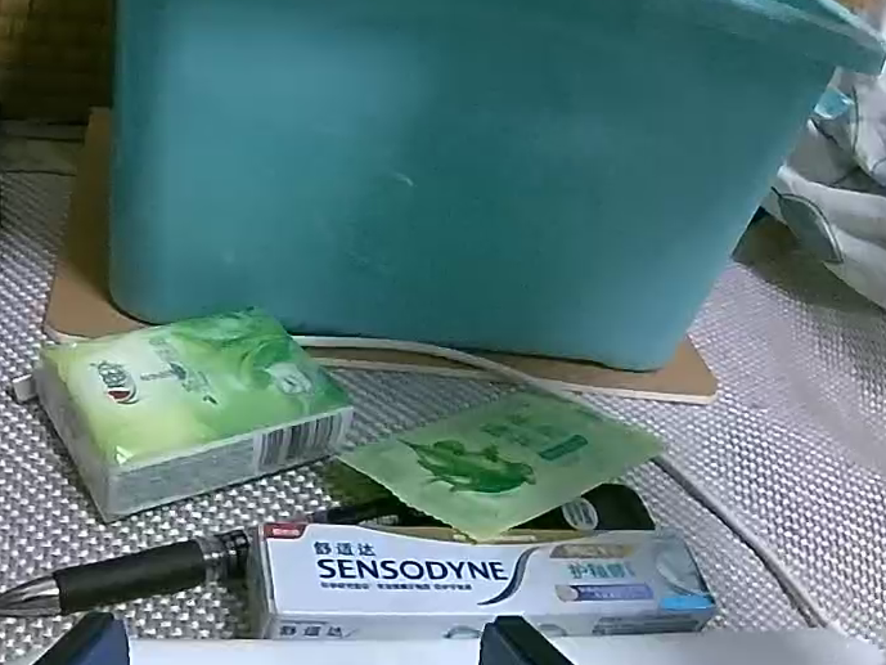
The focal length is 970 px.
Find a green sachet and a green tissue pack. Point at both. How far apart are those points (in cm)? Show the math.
Green sachet: pixel (497, 459), depth: about 27.5 cm
Green tissue pack: pixel (190, 407), depth: about 25.5 cm
Gap across the image: about 8.7 cm
Depth gap = 27.5 - 25.5 = 2.0 cm
Total distance = sqrt(gap across the image^2 + depth gap^2) = sqrt(8.7^2 + 2.0^2) = 8.9 cm
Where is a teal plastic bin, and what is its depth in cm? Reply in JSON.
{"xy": [419, 106], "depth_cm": 26.6}
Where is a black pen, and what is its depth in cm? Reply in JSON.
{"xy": [122, 576], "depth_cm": 22.6}
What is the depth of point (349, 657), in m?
0.208
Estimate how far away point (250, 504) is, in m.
0.265
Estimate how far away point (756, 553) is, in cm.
29.1
